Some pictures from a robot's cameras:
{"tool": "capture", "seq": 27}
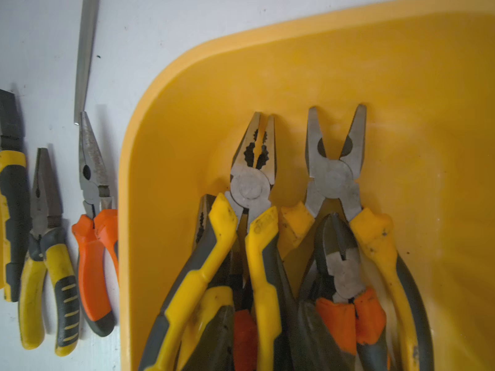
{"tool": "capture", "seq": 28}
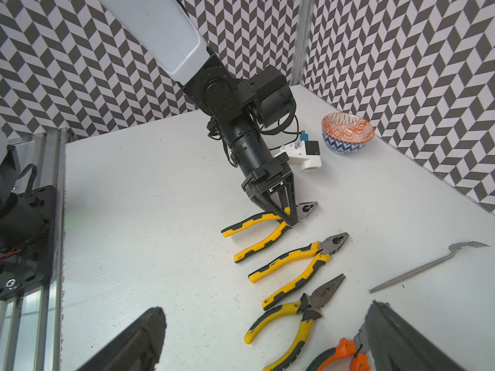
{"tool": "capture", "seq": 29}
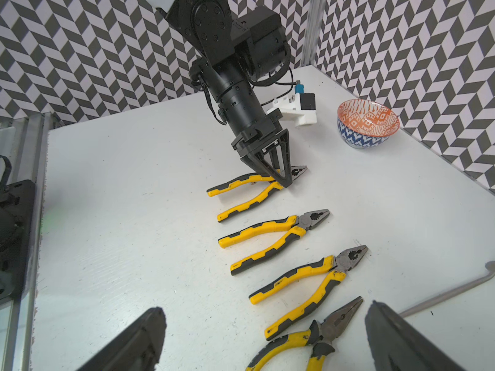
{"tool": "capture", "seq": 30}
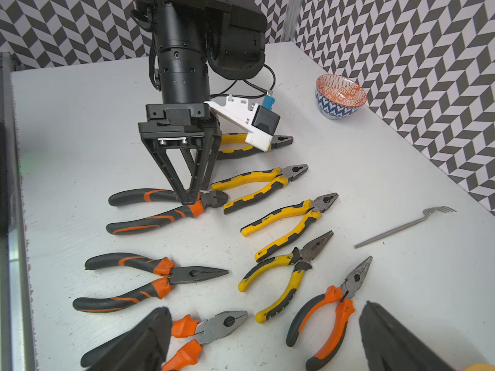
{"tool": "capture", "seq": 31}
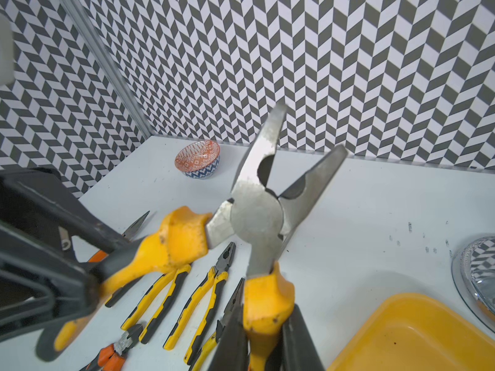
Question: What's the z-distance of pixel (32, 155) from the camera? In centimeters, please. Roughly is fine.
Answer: 54 centimeters

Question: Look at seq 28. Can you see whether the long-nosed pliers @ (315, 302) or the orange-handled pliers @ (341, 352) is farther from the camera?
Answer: the long-nosed pliers

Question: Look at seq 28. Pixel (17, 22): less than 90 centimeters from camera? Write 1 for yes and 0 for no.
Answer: 1

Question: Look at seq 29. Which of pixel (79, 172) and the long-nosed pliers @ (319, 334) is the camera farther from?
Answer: pixel (79, 172)

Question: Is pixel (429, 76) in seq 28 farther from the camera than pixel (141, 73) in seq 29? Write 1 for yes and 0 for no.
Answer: 0

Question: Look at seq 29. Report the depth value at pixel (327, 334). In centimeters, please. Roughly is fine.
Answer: 22 centimeters

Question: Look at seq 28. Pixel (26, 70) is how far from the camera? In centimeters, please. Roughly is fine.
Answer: 46 centimeters

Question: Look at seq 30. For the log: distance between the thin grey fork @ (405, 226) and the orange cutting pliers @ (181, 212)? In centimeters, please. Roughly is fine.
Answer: 37 centimeters

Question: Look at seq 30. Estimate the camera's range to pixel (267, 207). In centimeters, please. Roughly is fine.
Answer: 33 centimeters

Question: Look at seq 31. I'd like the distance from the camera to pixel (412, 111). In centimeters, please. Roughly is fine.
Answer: 39 centimeters

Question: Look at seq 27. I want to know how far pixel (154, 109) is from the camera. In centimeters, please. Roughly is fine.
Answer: 9 centimeters

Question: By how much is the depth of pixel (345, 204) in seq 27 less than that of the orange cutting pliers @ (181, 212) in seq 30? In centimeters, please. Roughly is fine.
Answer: 18 centimeters

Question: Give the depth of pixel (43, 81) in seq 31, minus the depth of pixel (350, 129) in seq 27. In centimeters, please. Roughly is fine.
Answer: 42 centimeters

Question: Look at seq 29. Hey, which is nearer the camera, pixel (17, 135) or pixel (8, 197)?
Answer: pixel (8, 197)

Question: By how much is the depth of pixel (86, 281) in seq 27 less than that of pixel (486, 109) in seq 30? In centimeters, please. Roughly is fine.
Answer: 21 centimeters

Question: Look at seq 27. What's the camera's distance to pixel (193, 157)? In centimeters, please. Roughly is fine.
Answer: 12 centimeters

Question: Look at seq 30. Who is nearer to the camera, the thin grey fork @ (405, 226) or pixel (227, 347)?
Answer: pixel (227, 347)

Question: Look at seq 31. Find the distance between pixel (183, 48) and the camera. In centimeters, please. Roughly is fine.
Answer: 52 centimeters

